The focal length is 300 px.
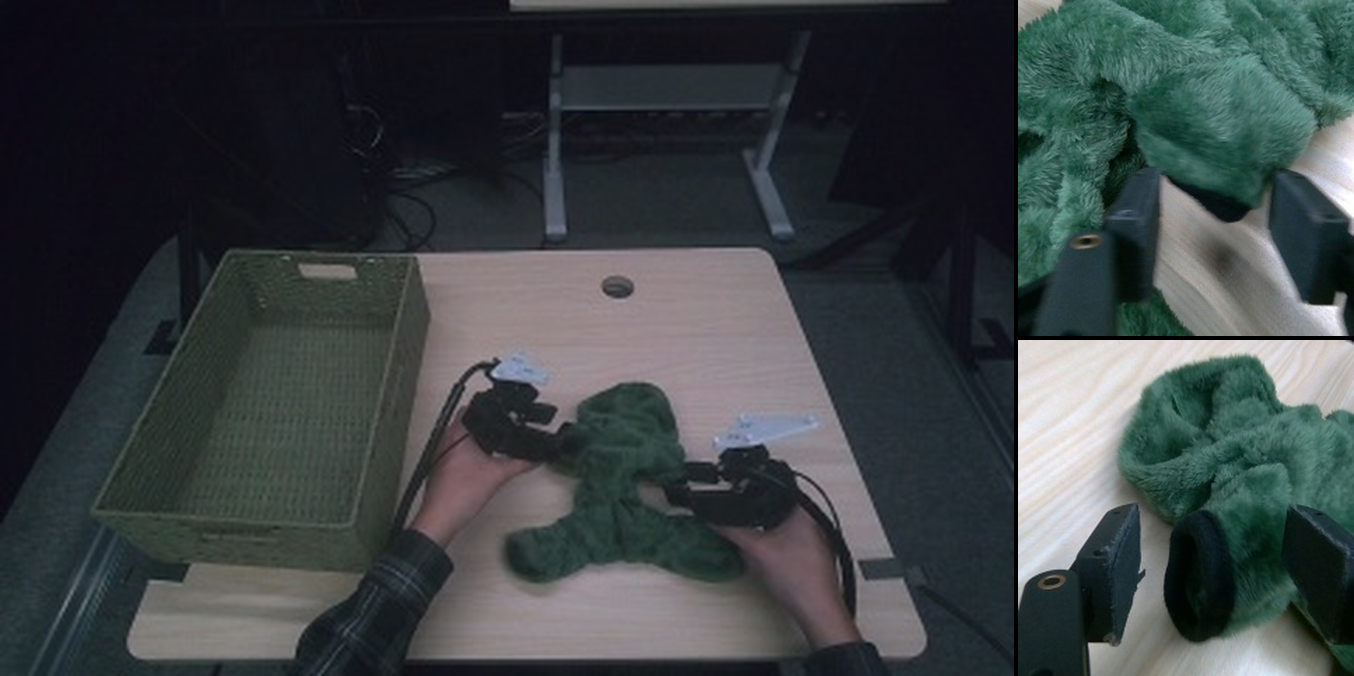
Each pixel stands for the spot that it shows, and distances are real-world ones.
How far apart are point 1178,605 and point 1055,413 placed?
0.147m

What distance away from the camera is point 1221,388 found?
185mm

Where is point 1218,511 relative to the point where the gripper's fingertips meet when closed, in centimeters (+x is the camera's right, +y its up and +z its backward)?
(0.3, 0.6, -0.3)

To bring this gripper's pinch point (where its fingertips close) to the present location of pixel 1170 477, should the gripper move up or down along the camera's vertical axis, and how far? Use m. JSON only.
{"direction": "up", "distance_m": 0.023}

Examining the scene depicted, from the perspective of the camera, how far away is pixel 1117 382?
0.225 meters

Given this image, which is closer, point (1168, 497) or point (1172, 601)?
point (1172, 601)

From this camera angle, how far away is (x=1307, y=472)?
5.32 inches

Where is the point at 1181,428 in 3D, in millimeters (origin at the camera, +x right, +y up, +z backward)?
(-3, 46, -177)

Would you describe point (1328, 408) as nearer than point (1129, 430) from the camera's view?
No

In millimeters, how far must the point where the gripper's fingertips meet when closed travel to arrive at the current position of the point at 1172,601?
41

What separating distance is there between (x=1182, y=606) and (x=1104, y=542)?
67 millimetres

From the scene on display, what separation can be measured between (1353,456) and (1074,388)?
18.3cm

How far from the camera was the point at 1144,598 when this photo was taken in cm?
14.7

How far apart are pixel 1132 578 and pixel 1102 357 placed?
0.684 feet

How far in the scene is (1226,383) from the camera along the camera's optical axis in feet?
0.606

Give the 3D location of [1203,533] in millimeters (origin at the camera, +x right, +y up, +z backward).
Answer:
(7, -10, -119)

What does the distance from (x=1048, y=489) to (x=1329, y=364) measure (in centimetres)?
29.0

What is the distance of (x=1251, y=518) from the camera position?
11.9 cm

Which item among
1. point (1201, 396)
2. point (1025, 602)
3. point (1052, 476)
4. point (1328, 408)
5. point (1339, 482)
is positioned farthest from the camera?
point (1328, 408)

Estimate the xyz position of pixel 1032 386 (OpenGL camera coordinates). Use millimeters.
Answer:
(-104, 82, -206)

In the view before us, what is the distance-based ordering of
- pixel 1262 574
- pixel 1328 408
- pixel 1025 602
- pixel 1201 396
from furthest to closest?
1. pixel 1328 408
2. pixel 1201 396
3. pixel 1262 574
4. pixel 1025 602

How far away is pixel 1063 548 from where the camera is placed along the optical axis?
15.2cm

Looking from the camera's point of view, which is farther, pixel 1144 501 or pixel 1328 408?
pixel 1328 408

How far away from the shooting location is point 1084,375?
22.2 centimetres

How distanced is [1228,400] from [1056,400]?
11.5 centimetres

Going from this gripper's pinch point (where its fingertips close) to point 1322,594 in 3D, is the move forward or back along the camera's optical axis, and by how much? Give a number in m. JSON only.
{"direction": "back", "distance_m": 0.034}

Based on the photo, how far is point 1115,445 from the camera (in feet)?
0.633
